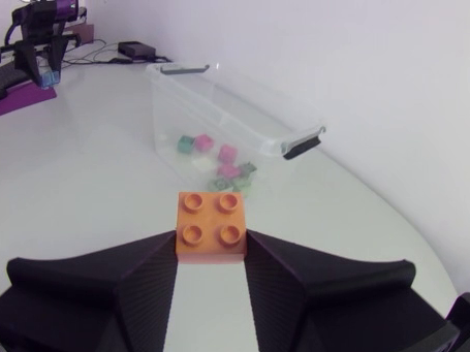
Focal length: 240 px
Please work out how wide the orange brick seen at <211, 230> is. 3.0 cm
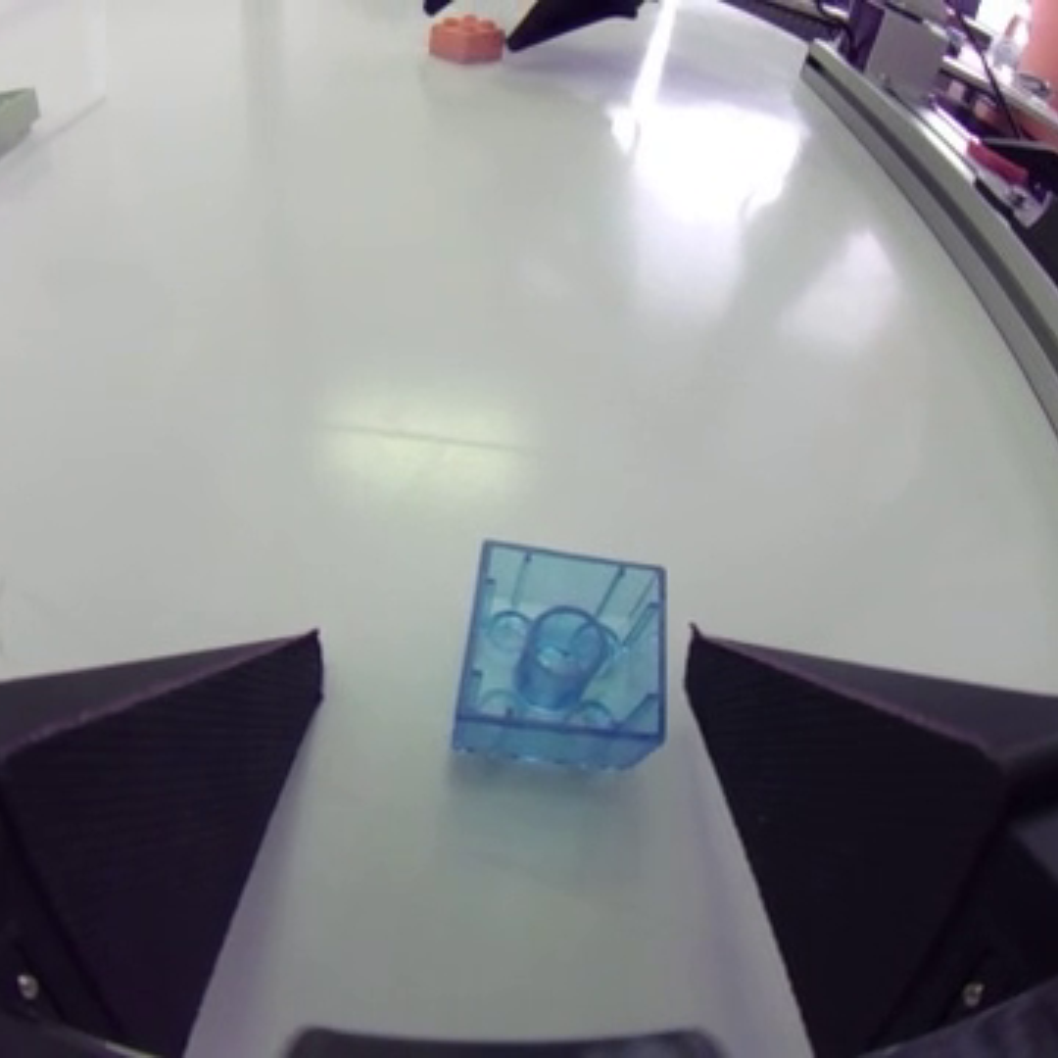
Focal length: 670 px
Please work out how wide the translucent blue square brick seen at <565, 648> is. 3.3 cm
